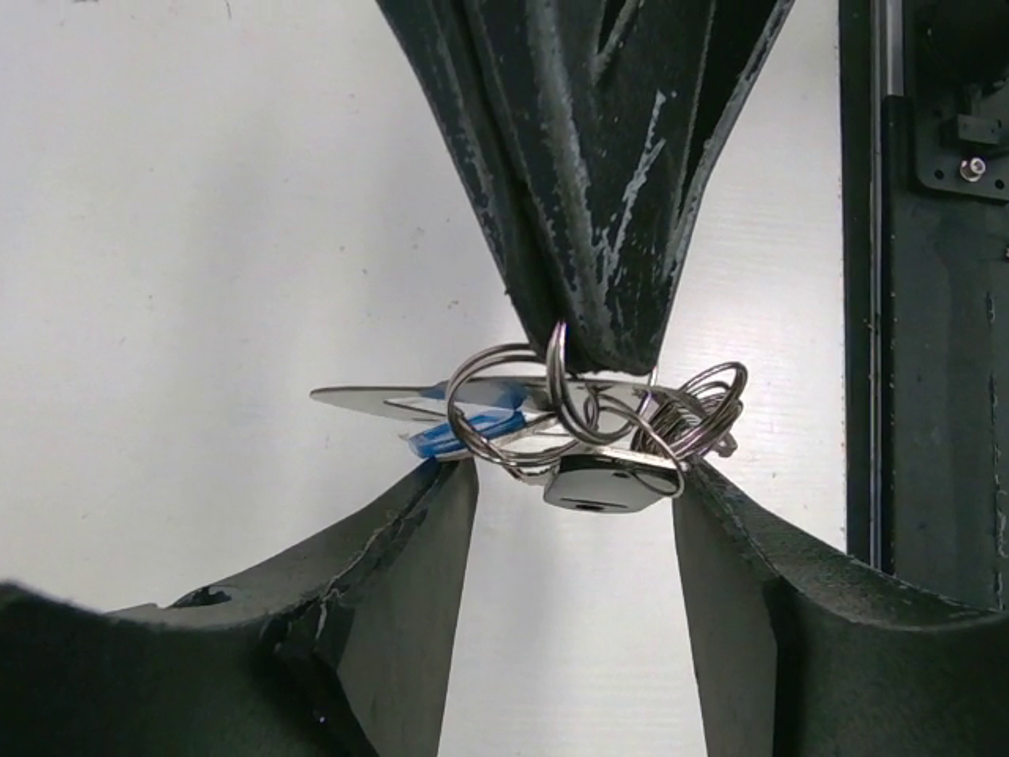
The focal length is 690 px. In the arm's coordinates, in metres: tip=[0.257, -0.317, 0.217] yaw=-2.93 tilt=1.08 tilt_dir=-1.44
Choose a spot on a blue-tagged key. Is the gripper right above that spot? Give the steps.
Blue-tagged key: pixel (437, 445)
Going straight down, the gripper lands at: (570, 469)
Offset right in the image ≈ -0.028 m
Offset up in the image ≈ 0.004 m
Image right, in the arm's axes = (cos(yaw), sin(yaw)) = (cos(-2.93), sin(-2.93)) = (-0.978, -0.210)
Image up, in the arm's axes = (-sin(yaw), cos(yaw)) = (0.210, -0.978)
Move = offset right × image right + offset up × image up = -0.028 × (-0.978, -0.210) + 0.004 × (0.210, -0.978) = (0.028, 0.002) m
New position = tip + move = (0.257, -0.317) + (0.028, 0.002) = (0.285, -0.315) m
Length of the move = √(0.028² + 0.002²) = 0.028 m
Lined up (within 0.02 m)? 0.028 ≥ 0.02, so no
